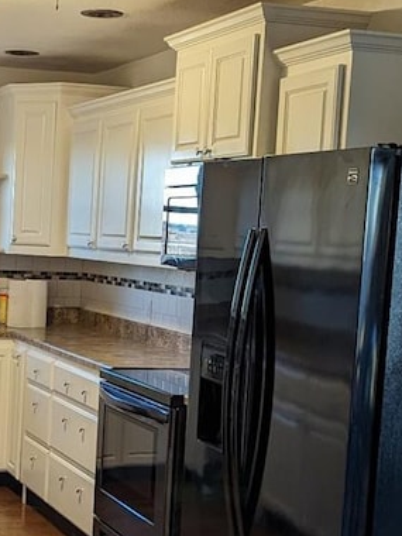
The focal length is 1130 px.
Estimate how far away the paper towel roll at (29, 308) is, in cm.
664.1
